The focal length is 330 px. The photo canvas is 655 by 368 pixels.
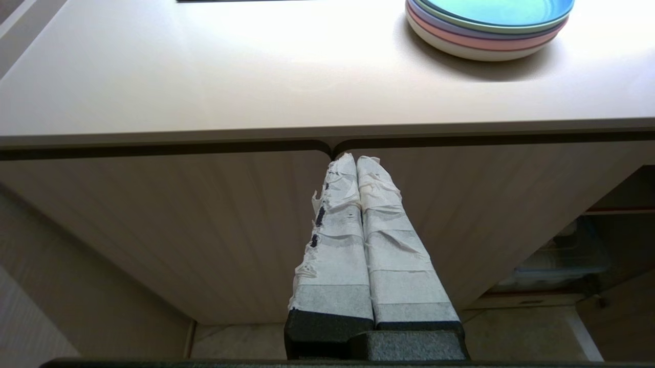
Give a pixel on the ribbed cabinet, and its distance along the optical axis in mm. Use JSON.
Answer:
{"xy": [204, 229], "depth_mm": 539}

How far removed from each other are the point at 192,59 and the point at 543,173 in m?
0.488

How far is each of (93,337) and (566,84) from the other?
0.911m

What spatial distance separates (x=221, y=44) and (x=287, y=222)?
0.894 ft

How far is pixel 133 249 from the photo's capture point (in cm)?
59.6

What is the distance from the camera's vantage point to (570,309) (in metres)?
1.153

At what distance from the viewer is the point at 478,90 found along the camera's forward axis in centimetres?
39.5

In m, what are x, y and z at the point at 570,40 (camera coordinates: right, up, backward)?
(0.335, 0.208, -0.457)

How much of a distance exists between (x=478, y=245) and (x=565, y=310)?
80.9 cm

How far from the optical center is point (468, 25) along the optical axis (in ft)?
1.216

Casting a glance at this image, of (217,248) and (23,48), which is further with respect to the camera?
(217,248)

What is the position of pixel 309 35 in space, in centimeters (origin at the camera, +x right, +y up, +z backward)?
(-2.5, 21.3, -45.5)

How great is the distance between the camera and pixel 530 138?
0.401 m

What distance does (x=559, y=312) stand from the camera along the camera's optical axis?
114.6 centimetres

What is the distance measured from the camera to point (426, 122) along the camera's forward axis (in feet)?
1.192

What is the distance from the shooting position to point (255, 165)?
15.99 inches

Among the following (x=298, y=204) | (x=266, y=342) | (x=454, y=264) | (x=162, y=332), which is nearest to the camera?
(x=298, y=204)

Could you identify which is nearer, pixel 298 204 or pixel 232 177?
pixel 232 177
